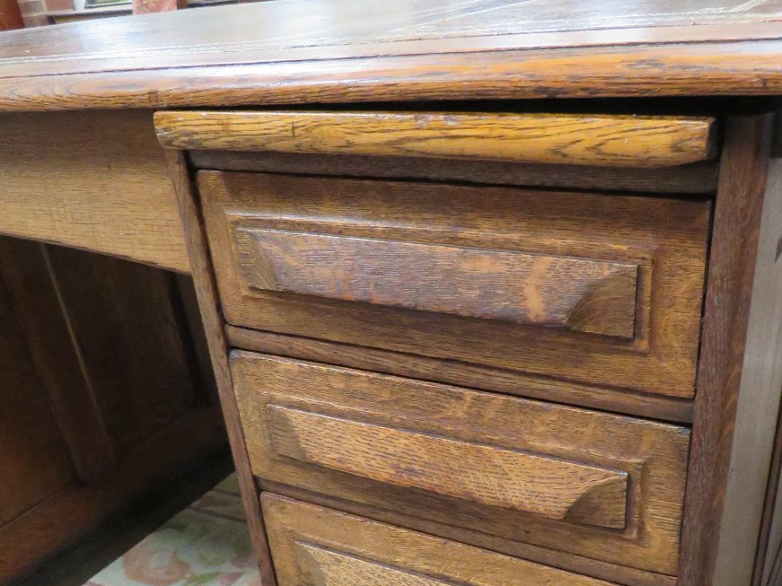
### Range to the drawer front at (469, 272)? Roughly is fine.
739 mm

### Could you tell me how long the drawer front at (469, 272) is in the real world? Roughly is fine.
337 mm

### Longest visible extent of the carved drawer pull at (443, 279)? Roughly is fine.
274 mm

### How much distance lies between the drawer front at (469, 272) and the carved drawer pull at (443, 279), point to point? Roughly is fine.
21 mm

